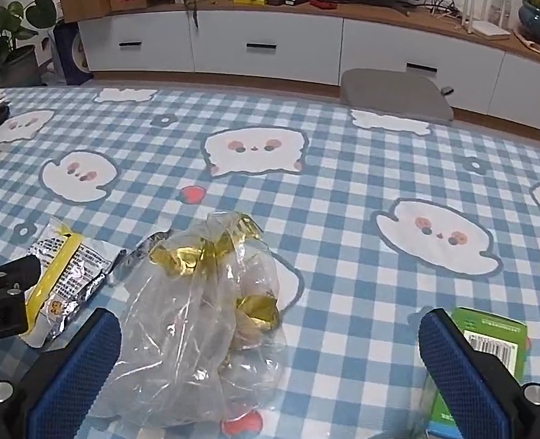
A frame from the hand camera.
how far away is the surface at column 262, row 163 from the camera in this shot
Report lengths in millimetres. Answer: 347
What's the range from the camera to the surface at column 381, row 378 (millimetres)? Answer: 205
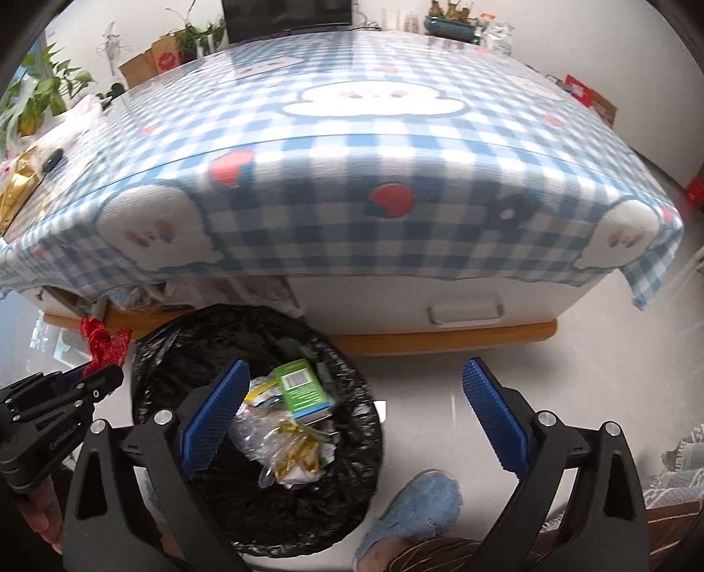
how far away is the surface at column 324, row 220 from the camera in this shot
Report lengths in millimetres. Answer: 133
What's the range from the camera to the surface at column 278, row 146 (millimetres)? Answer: 113
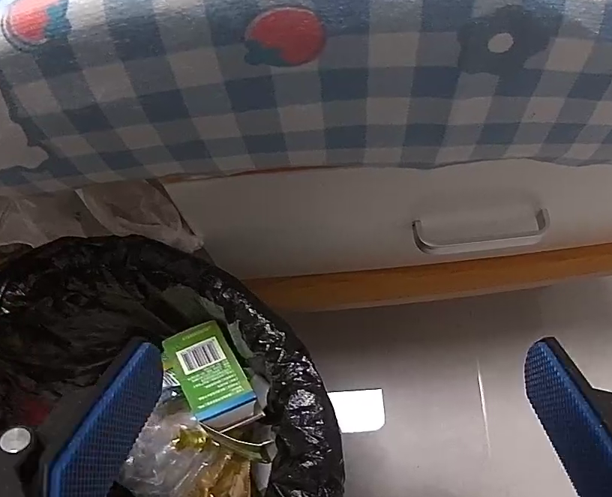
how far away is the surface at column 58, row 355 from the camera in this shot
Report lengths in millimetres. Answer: 350
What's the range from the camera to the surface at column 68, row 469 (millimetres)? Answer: 68
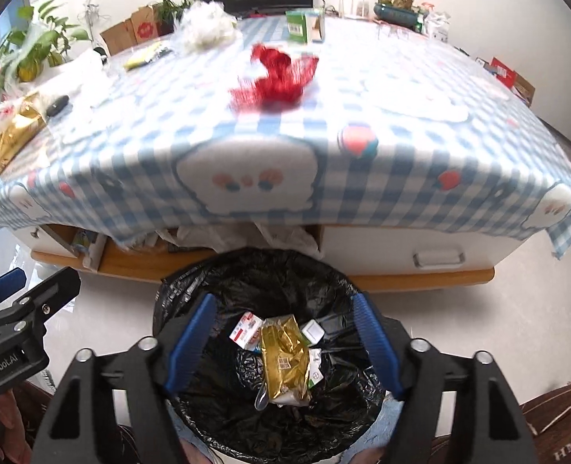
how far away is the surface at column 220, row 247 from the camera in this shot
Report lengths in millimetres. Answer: 359
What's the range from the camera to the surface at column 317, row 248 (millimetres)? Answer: 320
